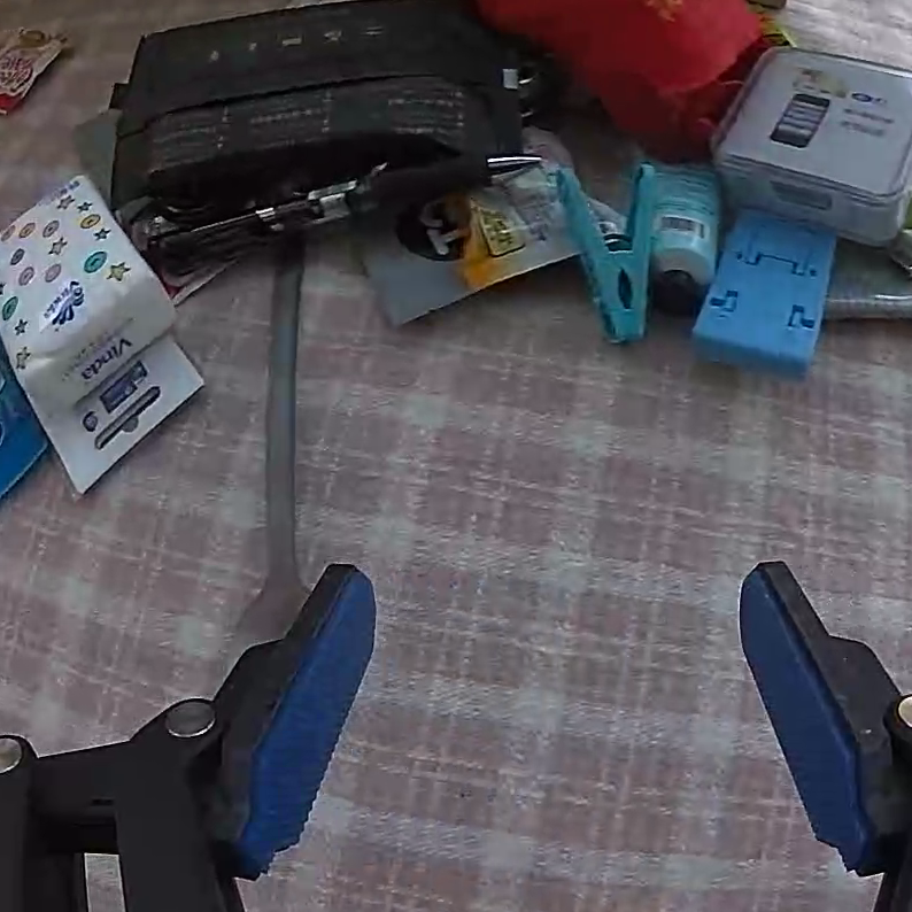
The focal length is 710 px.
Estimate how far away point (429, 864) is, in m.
0.149
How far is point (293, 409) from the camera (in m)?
0.200
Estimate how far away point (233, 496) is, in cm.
18.8
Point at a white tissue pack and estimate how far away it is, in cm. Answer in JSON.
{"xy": [74, 300], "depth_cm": 17.0}
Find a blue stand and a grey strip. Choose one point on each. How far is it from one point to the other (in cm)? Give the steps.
Blue stand: at (763, 300), depth ≈ 21.0 cm
Grey strip: at (283, 438), depth ≈ 19.6 cm
Offset in the image plane ≈ 15.0 cm
Depth offset = 21.0 - 19.6 = 1.4 cm
Straight-line distance = √(offset in the image plane² + depth offset²) = √(15.0² + 1.4²) = 15.1 cm
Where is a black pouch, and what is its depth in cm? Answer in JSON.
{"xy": [321, 93], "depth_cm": 20.8}
